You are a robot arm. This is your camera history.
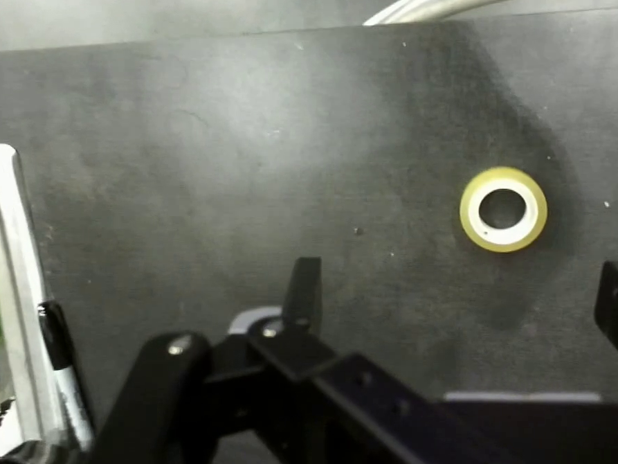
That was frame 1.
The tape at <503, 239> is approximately 1.8 inches in width.
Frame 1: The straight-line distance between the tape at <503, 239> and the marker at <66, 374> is 12.5 inches.
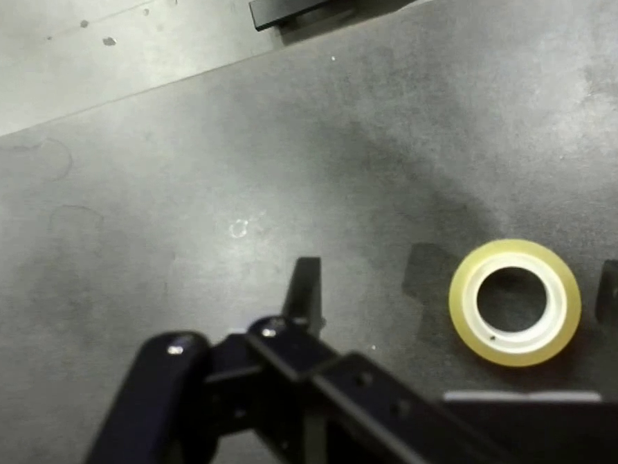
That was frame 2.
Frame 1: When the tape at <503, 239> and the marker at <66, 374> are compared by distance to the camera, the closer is the tape.
